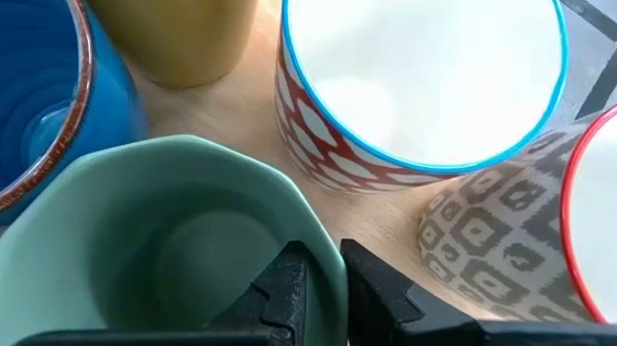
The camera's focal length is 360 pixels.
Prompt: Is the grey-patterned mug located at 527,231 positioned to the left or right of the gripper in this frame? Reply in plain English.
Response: To bring the tool in line with the grey-patterned mug located at 527,231, nudge it right.

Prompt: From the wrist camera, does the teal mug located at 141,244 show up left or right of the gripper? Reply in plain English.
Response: To grasp the teal mug located at 141,244, the jaws have to slide left.

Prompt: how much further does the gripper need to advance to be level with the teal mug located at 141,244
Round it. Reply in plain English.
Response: Along the tool axis, the teal mug located at 141,244 sits beyond the tool tip by 2 centimeters.

